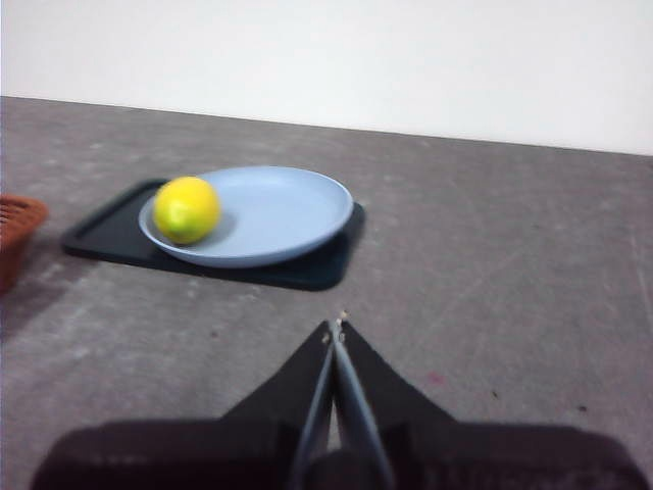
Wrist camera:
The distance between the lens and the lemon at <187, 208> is 39.4 cm.
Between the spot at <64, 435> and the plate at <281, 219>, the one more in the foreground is the spot at <64, 435>.
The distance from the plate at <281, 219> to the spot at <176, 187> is 10.6 cm.
